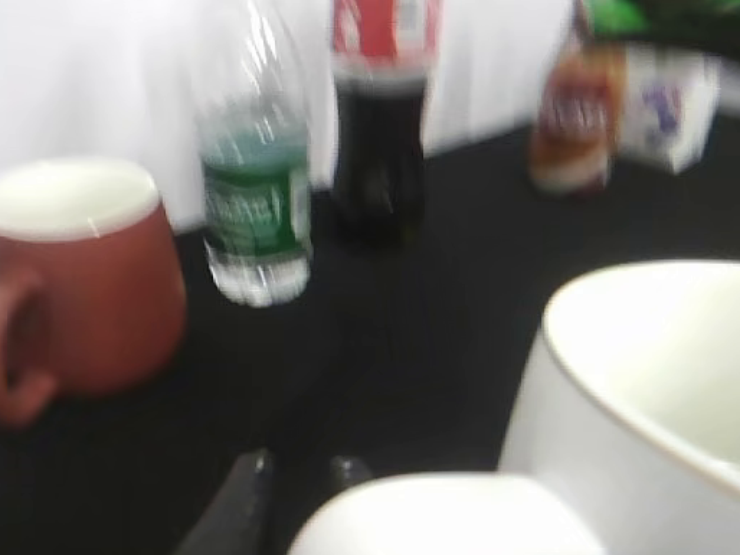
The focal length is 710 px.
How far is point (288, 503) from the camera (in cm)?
24.9
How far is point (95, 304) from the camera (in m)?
0.278
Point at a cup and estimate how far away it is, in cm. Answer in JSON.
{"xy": [77, 314], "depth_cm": 27.7}
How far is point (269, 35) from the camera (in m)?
0.323
